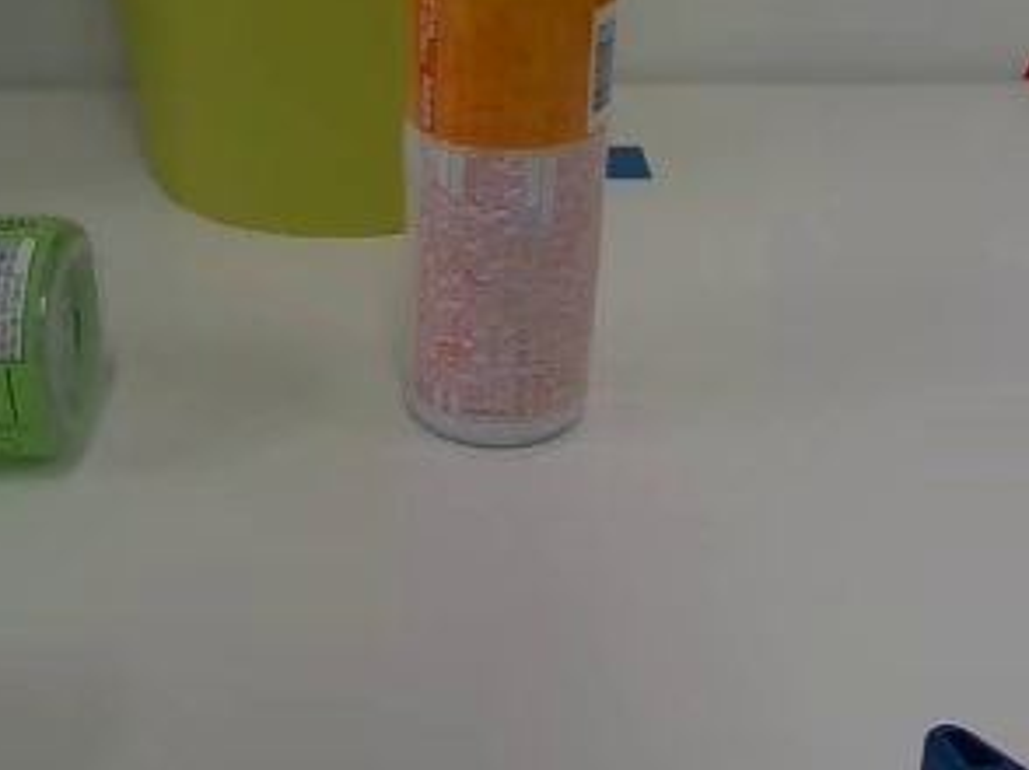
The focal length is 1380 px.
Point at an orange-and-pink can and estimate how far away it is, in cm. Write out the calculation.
Location: (509, 50)
Edges: (407, 178), (603, 178)
Apparent span = 603 - 407 = 196 px
Physical span: about 5.0 cm
Distance = focal length * physical span / apparent span = 1380 * 5.0 / 196 = 35.2 cm
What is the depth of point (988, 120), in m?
0.624
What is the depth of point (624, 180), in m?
0.557
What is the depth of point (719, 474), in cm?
37.3
